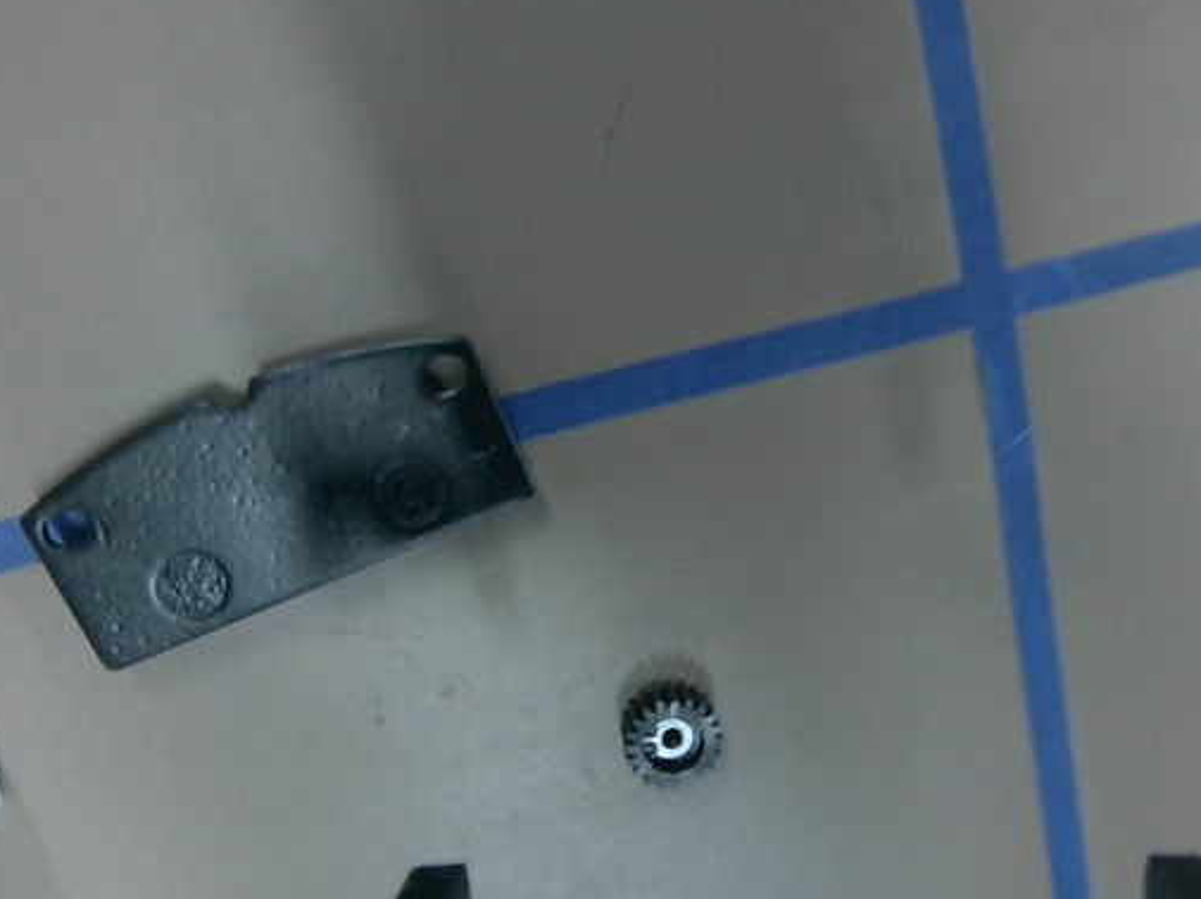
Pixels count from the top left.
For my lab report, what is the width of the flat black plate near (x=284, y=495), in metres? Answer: Close to 0.041 metres.
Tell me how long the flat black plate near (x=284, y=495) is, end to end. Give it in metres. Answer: That's around 0.091 metres.
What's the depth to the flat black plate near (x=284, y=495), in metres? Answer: 0.215 metres from the camera.
